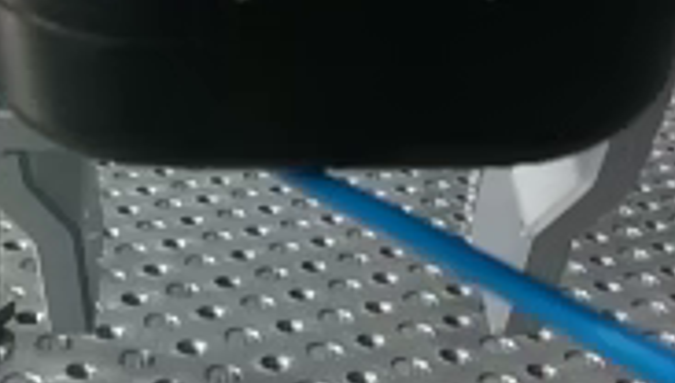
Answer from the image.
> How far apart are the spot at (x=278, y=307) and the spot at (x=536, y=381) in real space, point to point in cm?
6.5
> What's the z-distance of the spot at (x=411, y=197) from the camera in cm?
37.7
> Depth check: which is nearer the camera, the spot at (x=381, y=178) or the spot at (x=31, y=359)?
spot at (x=31, y=359)
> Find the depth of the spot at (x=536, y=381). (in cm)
26.3
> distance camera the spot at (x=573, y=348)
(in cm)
28.3
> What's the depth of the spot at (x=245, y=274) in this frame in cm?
30.0
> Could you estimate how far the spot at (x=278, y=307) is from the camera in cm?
28.3
